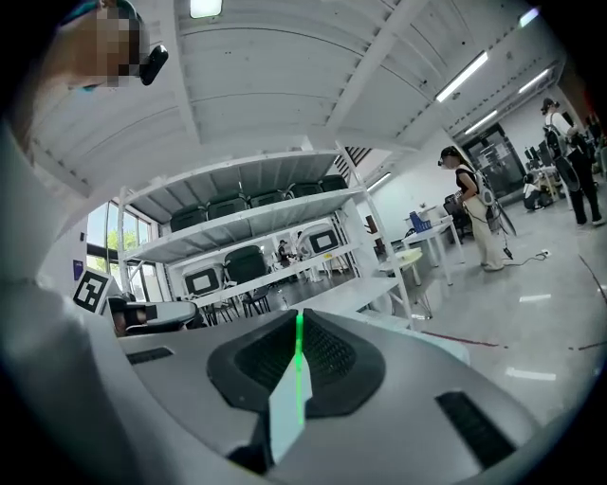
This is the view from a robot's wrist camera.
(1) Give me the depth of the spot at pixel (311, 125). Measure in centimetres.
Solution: 194.0 centimetres
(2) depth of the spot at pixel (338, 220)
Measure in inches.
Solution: 67.8 inches
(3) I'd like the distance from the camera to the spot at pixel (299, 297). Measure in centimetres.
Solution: 312.7 centimetres
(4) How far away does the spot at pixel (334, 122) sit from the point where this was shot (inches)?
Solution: 73.6 inches
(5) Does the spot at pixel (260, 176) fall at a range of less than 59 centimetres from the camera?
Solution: no
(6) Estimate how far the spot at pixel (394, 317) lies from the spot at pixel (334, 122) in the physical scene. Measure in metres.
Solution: 2.737 metres
